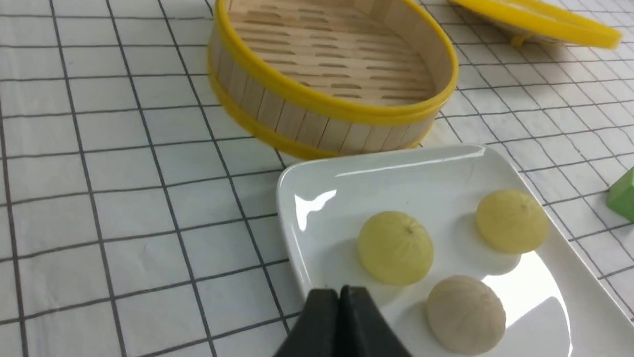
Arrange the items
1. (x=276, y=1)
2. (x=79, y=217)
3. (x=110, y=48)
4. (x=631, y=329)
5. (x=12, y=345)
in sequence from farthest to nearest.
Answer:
(x=276, y=1)
(x=110, y=48)
(x=631, y=329)
(x=79, y=217)
(x=12, y=345)

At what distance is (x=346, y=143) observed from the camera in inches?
16.64

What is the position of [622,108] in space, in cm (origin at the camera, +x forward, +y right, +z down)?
(67.5, 39.7, -9.0)

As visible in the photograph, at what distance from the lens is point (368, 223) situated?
1.176 ft

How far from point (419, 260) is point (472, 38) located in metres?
0.433

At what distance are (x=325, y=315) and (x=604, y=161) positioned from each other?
1.907 feet

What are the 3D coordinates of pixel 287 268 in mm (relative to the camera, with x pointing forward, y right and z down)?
(367, -21, 64)

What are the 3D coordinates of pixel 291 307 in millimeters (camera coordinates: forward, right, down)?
(348, -18, 87)

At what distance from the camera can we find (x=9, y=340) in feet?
0.932

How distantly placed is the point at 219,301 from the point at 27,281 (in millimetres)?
113

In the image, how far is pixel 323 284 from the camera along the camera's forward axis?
35.4 centimetres

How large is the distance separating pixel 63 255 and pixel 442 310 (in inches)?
9.54

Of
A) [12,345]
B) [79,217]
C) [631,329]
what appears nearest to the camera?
[12,345]

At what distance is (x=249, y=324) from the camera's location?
33.1cm

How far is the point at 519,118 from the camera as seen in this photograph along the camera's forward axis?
58.7 cm

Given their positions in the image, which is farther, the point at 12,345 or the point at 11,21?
the point at 11,21

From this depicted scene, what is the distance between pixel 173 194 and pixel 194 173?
0.027 m

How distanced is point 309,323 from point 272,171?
0.330 metres

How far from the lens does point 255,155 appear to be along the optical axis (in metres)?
0.428

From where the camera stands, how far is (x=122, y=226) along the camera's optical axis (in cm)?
35.0

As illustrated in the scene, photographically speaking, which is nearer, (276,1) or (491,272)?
(491,272)

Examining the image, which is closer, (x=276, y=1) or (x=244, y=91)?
(x=244, y=91)

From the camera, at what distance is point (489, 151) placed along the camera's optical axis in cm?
47.9
